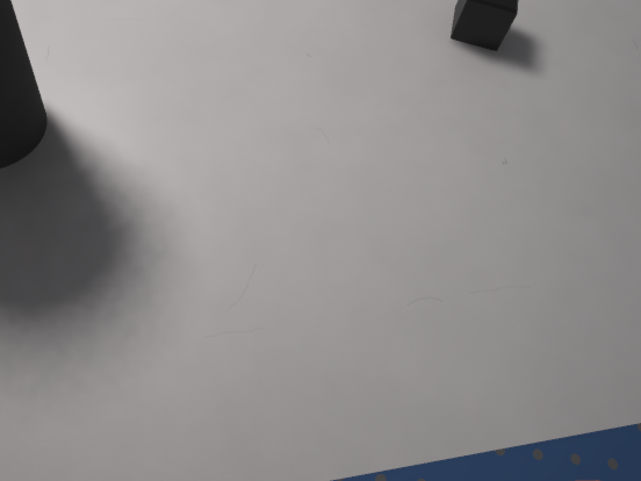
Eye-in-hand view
Hey, which is nearer the camera, the cube at [485, 9] or the point at [408, 308]?
A) the cube at [485, 9]
B) the point at [408, 308]
B)
Please verify whether the lens is less than 16 centimeters from the point at [552, 198].
A) No
B) Yes
A)
Straight-line distance, the cube at [485, 9] to the point at [408, 308]?
A) 9.8 centimeters
B) 18.8 centimeters
B)
Depth to the point at [528, 85], please.
A) 44.9 centimeters
B) 31.5 centimeters
B)
what depth is the point at [305, 184] at
A) 26.1 centimeters
B) 88.3 centimeters
C) 39.2 centimeters
D) 58.9 centimeters
A)
How far back from the point at [113, 469] is the point at [417, 44] along the optical axis?
A) 12.7 centimeters
B) 20.3 centimeters
C) 32.4 centimeters
A)
Guess how far the point at [246, 160] is from the lens.
A) 44.2 centimeters
B) 26.3 centimeters
B)
